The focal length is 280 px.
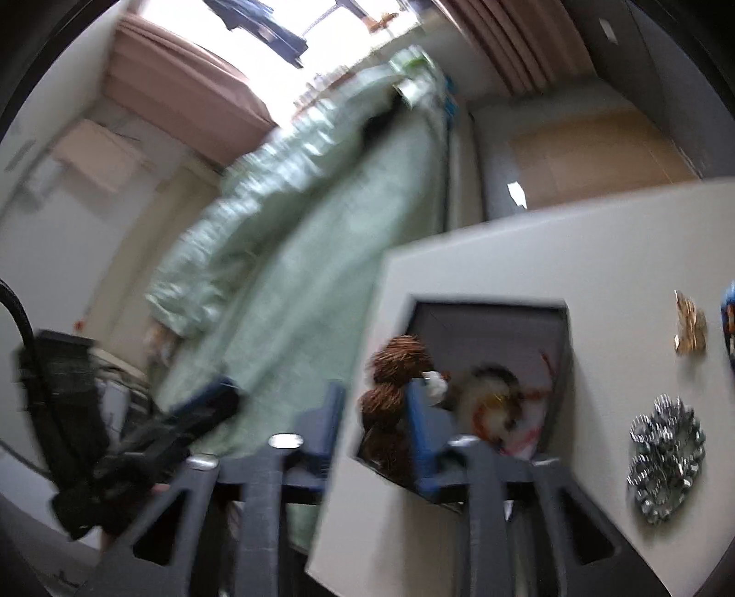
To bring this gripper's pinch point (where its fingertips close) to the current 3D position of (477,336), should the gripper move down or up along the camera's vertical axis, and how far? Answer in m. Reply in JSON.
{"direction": "up", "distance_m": 0.022}

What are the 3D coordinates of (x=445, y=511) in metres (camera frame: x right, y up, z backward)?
(0.049, -0.131, -0.152)

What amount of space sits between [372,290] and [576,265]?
22.0 centimetres

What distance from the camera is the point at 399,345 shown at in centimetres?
11.7

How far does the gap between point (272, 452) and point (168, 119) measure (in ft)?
8.387

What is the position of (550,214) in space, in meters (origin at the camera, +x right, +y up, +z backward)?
(0.158, 0.090, -0.203)

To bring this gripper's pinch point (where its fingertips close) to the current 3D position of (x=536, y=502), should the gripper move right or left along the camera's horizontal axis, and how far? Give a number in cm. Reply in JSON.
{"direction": "right", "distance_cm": 3.8}

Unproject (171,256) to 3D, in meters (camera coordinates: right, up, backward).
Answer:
(-1.022, 0.308, -1.161)

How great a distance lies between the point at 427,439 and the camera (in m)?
0.075

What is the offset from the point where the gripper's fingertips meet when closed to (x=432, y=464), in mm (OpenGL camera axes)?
(15, -3, 62)

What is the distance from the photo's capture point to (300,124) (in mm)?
1015

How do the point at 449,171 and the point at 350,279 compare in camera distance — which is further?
the point at 449,171

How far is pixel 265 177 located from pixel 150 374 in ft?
5.045

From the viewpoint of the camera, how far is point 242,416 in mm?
385

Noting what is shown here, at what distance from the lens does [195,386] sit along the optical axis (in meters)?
0.626

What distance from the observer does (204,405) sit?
4.71 inches

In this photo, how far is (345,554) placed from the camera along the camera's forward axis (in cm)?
17.2

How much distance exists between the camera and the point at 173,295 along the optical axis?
41.78 inches

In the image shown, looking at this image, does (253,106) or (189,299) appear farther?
(253,106)

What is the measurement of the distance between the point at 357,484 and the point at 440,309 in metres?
0.157

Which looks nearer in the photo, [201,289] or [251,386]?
[251,386]

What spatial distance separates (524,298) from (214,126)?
2253 millimetres

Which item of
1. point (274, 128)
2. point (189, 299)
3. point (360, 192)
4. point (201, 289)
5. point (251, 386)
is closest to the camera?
point (251, 386)

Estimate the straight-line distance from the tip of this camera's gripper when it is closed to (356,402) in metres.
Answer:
0.131

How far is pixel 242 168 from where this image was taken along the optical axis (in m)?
1.222

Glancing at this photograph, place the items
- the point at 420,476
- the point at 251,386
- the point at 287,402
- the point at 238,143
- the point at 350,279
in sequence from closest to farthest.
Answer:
the point at 420,476 < the point at 287,402 < the point at 350,279 < the point at 251,386 < the point at 238,143

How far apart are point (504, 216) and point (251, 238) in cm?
78.0
